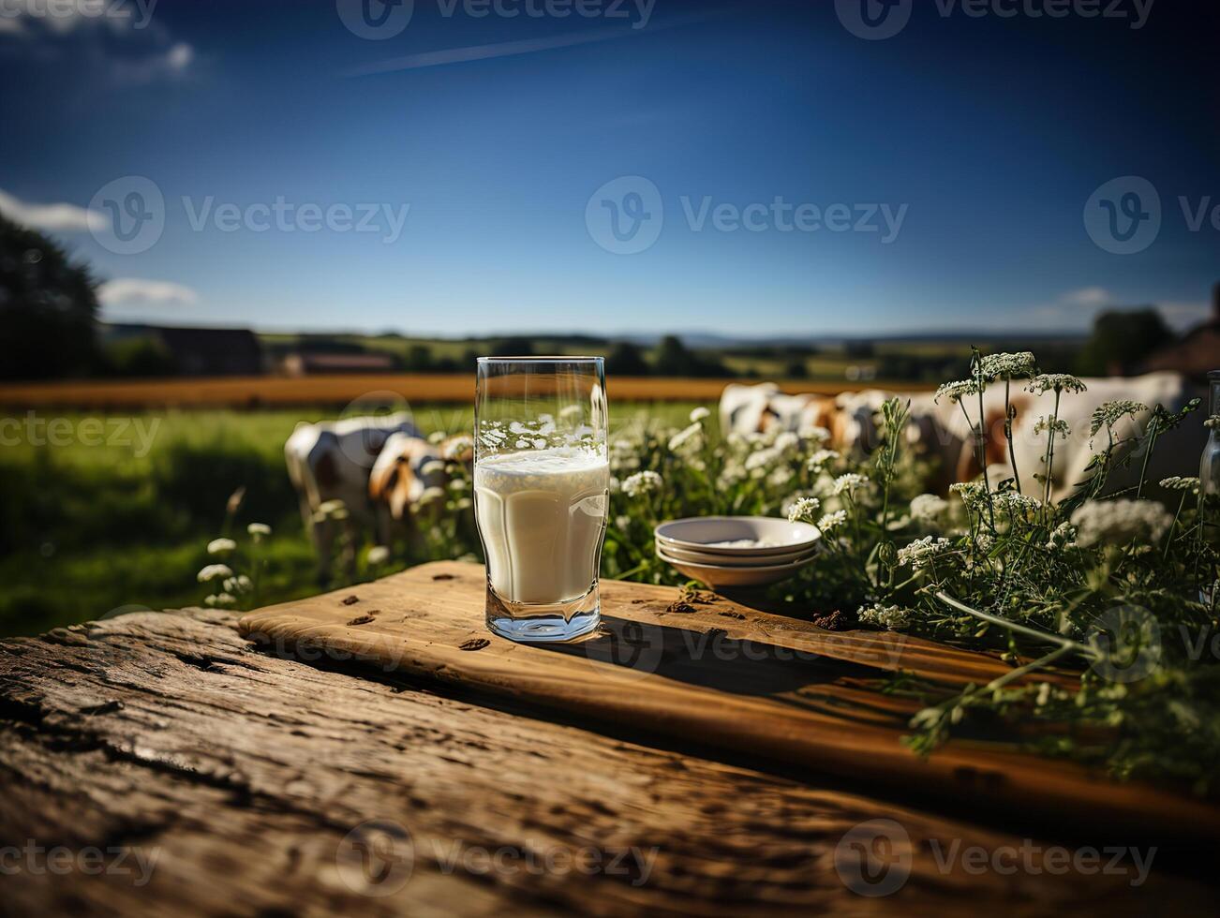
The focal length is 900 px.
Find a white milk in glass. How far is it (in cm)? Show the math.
Pixel: (542, 521)
Endpoints: (536, 602), (548, 449)
Size in pixels = sqrt((548 - 536)^2 + (602 - 449)^2) = 153 px
True size ≈ 8.6 cm
Distance from the camera = focal length * true size / size in pixels = 900 * 8.6 / 153 = 50.6 cm
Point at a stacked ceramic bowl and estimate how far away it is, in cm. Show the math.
Pixel: (737, 549)
Endpoints: (657, 548), (816, 550)
Size in pixels = sqrt((816 - 657)^2 + (550 - 548)^2) = 159 px
True size ≈ 9.7 cm
Distance from the camera = focal length * true size / size in pixels = 900 * 9.7 / 159 = 54.9 cm
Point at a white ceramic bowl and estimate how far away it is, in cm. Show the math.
Pixel: (736, 572)
Endpoints: (657, 555), (811, 560)
Size in pixels = sqrt((811 - 657)^2 + (560 - 555)^2) = 154 px
True size ≈ 9.3 cm
Distance from the camera = focal length * true size / size in pixels = 900 * 9.3 / 154 = 54.4 cm
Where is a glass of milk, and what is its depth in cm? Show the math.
Pixel: (541, 492)
Endpoints: (541, 357), (543, 640)
Size in pixels = sqrt((543 - 541)^2 + (640 - 357)^2) = 283 px
True size ≈ 15.8 cm
Distance from the camera = focal length * true size / size in pixels = 900 * 15.8 / 283 = 50.2 cm
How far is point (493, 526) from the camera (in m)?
0.504
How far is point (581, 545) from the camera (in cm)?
50.8
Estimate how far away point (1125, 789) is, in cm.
34.3
